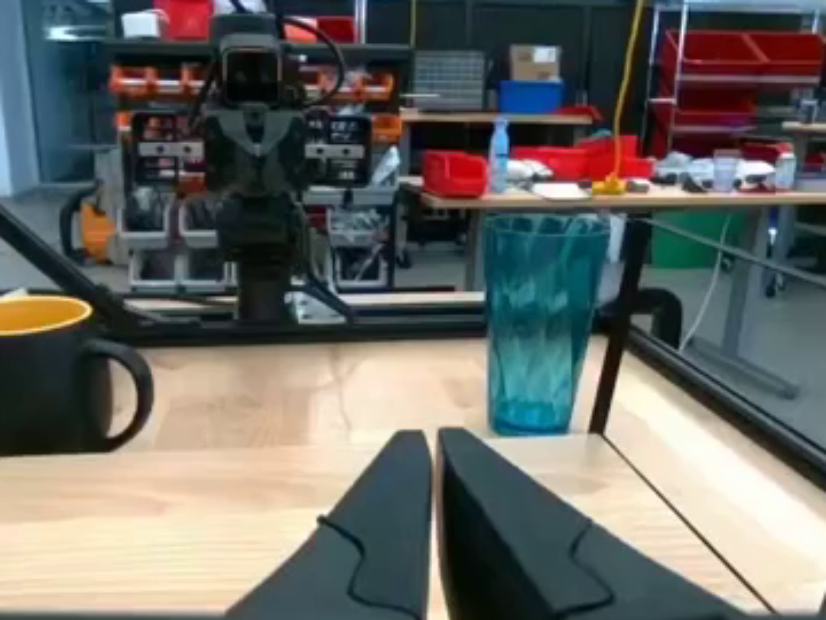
Question: If I nudge the teal tumbler closer to the handle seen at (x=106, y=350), which way does it travel in the photo, right or left?
Answer: left

Question: If the handle is nudged a bit to the left in the camera view, does the horizontal gap between it and the teal tumbler shrink?
Answer: no

Question: Seen from the wrist camera, if the gripper carried a box over to the dark mug, which way would the gripper move, left or right?
Answer: left

Question: If I flick the dark mug sideways toward whichever left-or-right border of the image is farthest, does it go left or right?
Answer: right

